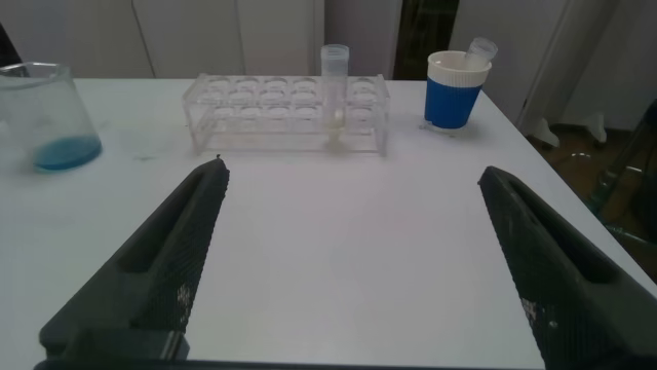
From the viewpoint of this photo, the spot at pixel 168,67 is 1.39 meters away.
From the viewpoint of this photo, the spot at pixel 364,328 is 0.24 meters away.
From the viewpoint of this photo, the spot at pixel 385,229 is 0.32 meters away.
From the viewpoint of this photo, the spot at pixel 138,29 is 1.30 meters away.
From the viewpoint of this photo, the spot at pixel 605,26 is 1.52 meters away.
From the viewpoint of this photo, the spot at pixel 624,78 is 1.62 meters away.
